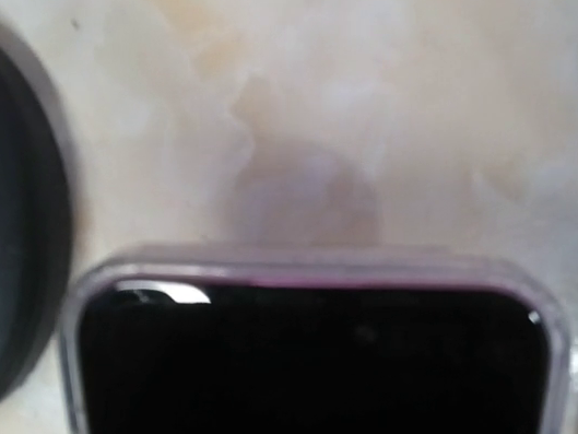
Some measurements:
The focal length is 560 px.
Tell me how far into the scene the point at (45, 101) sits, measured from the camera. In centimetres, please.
It's roughly 12.1 centimetres from the lens.
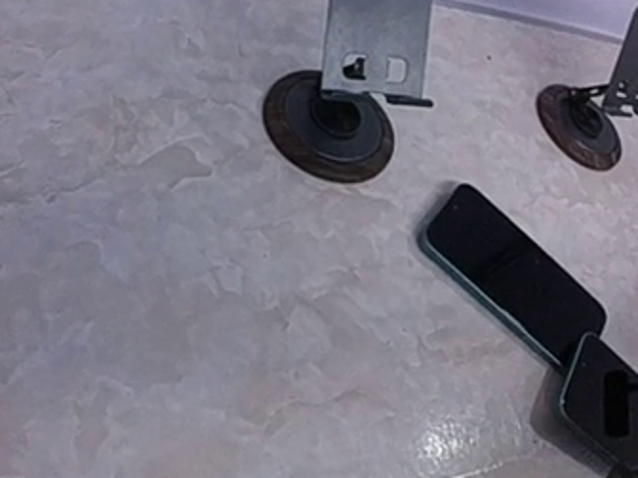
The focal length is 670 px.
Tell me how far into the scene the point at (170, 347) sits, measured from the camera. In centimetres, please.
It's roughly 33.4 centimetres from the lens.
